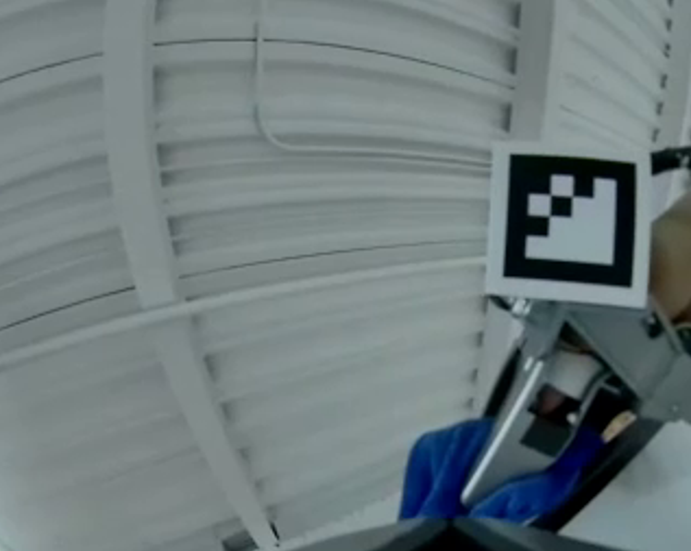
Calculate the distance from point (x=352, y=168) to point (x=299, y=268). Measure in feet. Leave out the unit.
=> 1.3
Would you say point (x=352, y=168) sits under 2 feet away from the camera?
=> No
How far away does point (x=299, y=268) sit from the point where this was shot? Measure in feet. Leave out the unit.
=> 4.0
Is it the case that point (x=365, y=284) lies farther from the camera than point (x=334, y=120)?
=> Yes
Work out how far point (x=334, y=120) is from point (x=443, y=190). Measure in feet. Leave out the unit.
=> 1.7
